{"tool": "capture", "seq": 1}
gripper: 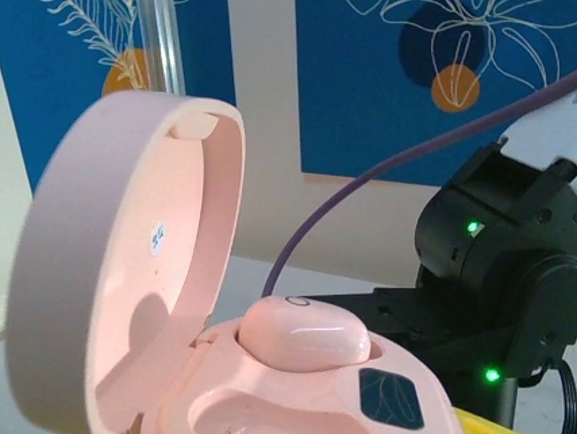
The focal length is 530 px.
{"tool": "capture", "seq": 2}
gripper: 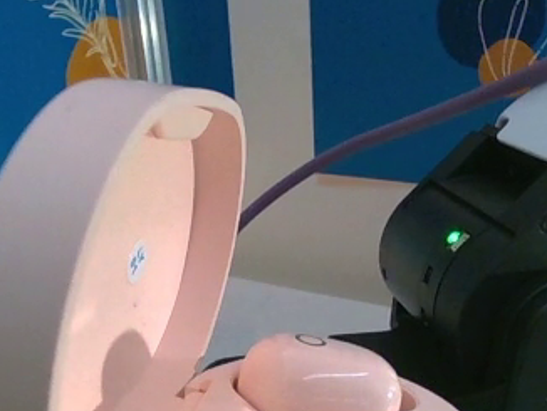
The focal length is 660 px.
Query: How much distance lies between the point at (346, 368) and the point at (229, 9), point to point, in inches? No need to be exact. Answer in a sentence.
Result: The distance of the point at (346, 368) from the point at (229, 9) is about 31 inches.
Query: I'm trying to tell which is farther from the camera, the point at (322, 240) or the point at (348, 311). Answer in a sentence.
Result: Between the point at (322, 240) and the point at (348, 311), the more distant from the lens is the point at (322, 240).
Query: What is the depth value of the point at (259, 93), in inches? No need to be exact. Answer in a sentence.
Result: The point at (259, 93) appears at a camera distance of 33 inches.
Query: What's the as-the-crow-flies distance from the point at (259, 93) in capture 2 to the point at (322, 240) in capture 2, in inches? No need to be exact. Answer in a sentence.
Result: A straight line from the point at (259, 93) in capture 2 to the point at (322, 240) in capture 2 would be 8 inches long.
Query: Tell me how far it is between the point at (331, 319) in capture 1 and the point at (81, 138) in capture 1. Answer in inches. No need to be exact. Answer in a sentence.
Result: A straight line from the point at (331, 319) in capture 1 to the point at (81, 138) in capture 1 would be 2 inches long.
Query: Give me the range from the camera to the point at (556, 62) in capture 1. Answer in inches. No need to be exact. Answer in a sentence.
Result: Measured from the camera, the point at (556, 62) in capture 1 is 24 inches away.
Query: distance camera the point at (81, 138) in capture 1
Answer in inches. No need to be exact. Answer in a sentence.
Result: Judging by eye, the point at (81, 138) in capture 1 is 3 inches from the camera.
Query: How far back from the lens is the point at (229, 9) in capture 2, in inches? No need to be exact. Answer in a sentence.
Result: The camera's distance to the point at (229, 9) in capture 2 comes out to 33 inches.
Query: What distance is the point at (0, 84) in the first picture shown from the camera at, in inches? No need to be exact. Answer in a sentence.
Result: Relative to the camera, the point at (0, 84) in the first picture shown sits at a depth of 26 inches.
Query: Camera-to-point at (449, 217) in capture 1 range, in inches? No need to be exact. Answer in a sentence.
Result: The distance between the lens and the point at (449, 217) in capture 1 is 10 inches.
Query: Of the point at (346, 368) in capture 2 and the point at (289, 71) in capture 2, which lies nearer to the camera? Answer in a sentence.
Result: When the point at (346, 368) in capture 2 and the point at (289, 71) in capture 2 are compared by distance to the camera, the closer is the point at (346, 368) in capture 2.
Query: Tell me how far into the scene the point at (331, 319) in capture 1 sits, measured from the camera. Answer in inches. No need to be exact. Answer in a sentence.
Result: The distance from the camera to the point at (331, 319) in capture 1 is 4 inches.
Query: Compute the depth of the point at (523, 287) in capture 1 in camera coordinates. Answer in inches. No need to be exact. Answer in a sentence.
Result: The point at (523, 287) in capture 1 appears at a camera distance of 8 inches.
